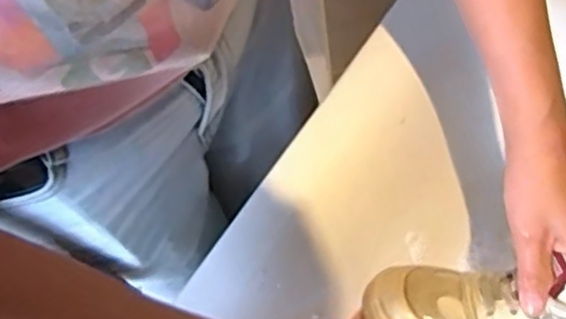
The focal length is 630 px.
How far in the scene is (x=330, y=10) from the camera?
36.86 inches

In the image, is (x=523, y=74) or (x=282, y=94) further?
(x=282, y=94)

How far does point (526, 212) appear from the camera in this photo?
13.51 inches

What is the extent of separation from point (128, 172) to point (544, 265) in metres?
0.26

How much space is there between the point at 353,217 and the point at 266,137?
0.17m

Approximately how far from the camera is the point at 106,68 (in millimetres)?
268

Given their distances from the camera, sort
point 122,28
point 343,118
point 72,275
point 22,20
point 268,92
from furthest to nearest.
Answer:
point 268,92 → point 343,118 → point 72,275 → point 122,28 → point 22,20

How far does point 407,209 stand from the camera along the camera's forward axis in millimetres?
487

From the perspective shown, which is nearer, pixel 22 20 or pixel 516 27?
pixel 22 20

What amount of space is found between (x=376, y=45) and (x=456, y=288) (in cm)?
19.9

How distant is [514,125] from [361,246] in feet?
0.53

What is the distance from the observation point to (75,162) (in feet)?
1.25

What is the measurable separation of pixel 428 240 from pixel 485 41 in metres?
0.20

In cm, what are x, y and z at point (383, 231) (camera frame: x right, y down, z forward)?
(7.8, 5.6, 47.6)

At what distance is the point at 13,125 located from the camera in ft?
1.07

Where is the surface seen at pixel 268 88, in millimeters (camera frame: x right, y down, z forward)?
(-10, -61, 563)

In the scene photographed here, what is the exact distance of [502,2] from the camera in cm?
33.3

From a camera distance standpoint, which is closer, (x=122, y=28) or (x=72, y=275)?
(x=122, y=28)

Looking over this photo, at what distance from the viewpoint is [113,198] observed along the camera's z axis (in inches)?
16.50

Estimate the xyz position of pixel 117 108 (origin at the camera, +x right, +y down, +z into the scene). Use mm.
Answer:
(-83, -25, 340)

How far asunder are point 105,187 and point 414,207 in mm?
230

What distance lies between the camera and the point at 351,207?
456 mm

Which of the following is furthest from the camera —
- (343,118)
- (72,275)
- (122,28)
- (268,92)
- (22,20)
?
(268,92)
